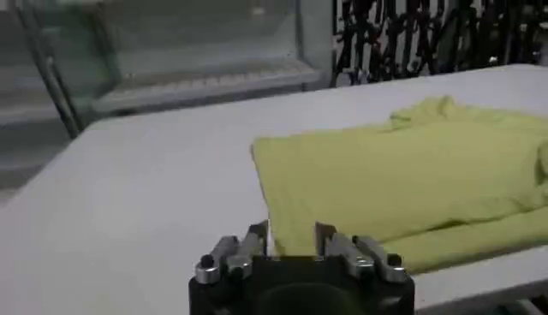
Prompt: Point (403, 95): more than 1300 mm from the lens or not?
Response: No.

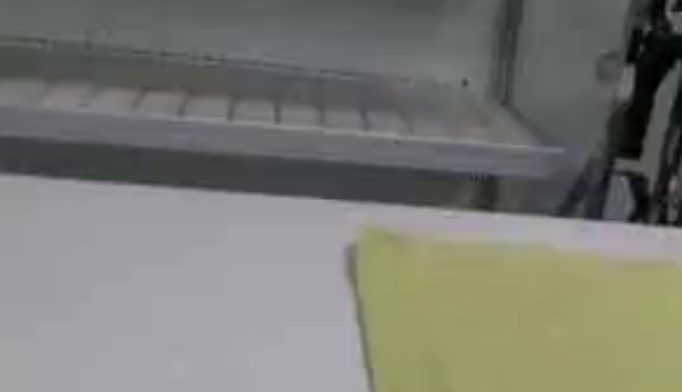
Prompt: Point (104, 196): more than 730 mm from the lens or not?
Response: No.

